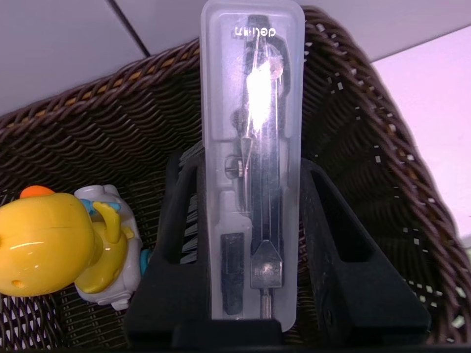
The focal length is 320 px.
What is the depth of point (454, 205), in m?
0.24
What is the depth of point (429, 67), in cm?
27.3
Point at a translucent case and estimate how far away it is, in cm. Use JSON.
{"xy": [251, 30], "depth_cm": 13.1}
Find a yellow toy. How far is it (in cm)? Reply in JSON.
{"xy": [40, 246], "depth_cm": 14.8}
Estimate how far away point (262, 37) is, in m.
0.13
